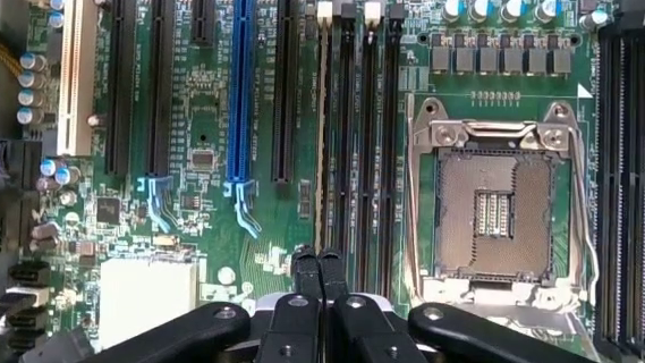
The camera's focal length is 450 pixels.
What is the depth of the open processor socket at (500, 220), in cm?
19.7
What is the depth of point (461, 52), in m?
0.197
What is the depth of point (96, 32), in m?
0.221
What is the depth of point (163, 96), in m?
0.214
